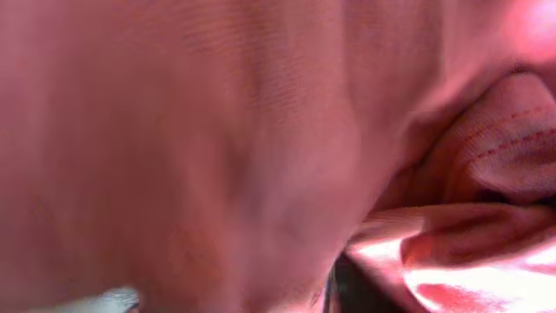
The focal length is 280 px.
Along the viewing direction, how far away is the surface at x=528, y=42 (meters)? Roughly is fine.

0.07 meters.

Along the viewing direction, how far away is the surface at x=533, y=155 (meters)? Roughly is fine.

0.07 meters.

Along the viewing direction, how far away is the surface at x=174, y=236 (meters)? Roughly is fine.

0.07 meters.

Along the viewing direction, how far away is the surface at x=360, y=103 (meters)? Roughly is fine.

0.07 meters.

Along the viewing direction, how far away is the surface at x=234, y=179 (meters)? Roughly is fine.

0.07 meters.

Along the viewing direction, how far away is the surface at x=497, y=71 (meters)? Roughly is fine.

0.07 meters.

